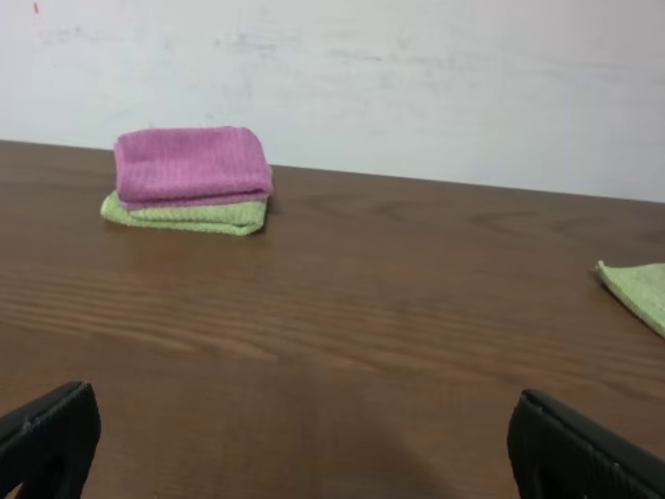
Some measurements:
Q: What's the span of the magenta cloth along its longest direction? Give it in cm.
A: approximately 15.4 cm
